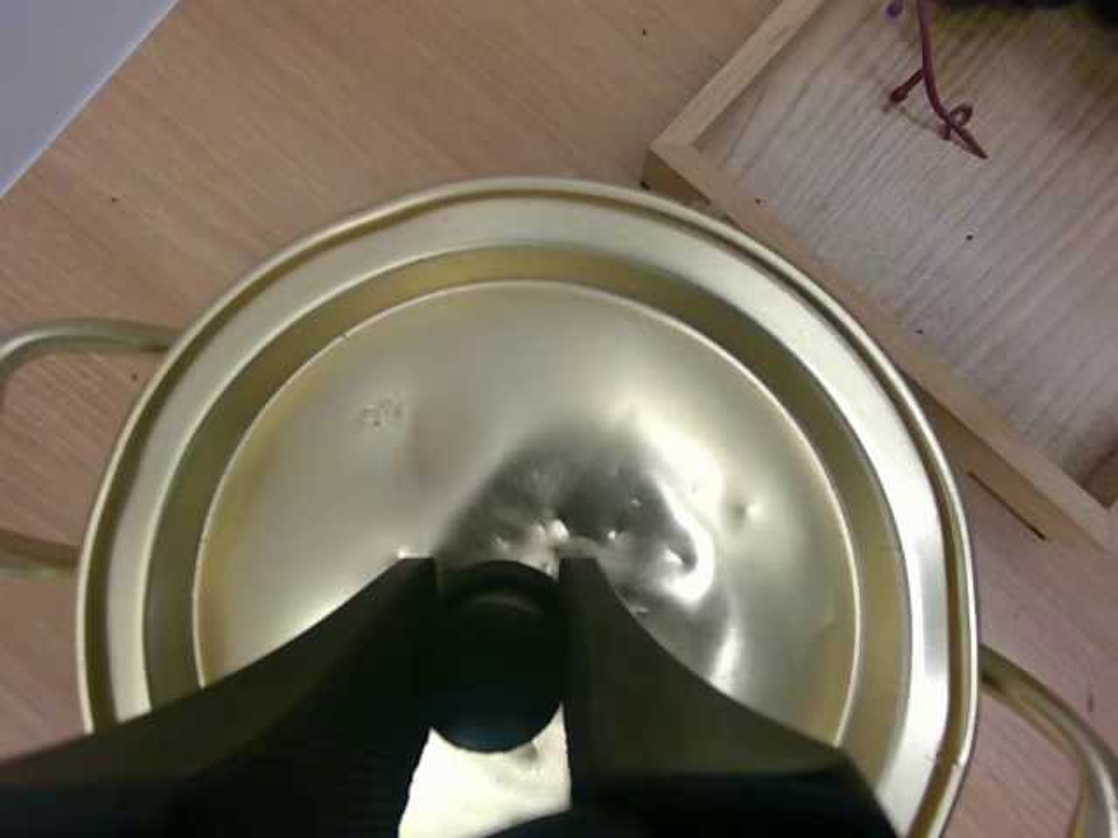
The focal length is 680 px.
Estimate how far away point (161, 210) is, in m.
0.21
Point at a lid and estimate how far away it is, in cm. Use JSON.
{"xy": [526, 370], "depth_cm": 13.7}
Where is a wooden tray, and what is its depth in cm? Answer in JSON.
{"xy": [972, 262], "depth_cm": 19.2}
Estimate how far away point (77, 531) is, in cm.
20.8
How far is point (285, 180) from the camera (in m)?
0.21
